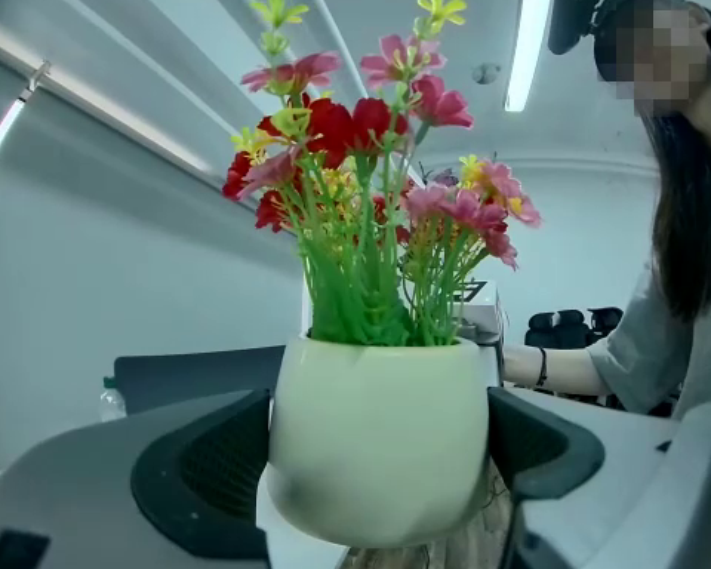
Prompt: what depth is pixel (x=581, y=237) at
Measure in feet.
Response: 5.0 ft

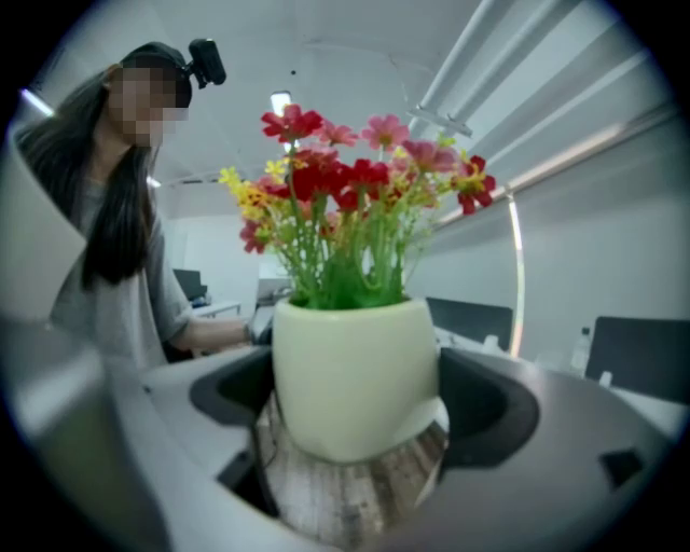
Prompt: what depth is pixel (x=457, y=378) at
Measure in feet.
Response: 0.2 ft

